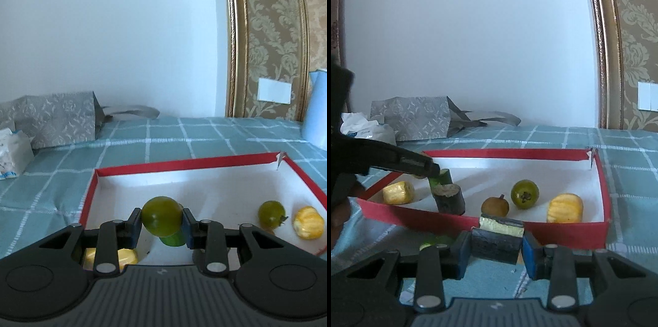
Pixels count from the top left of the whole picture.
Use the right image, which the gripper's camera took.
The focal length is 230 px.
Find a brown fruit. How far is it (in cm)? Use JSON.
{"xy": [494, 205], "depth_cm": 25.7}
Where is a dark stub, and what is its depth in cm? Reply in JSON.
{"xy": [449, 199], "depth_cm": 26.6}
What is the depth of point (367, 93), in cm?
100.0
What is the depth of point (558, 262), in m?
0.081
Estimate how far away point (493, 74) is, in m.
0.789
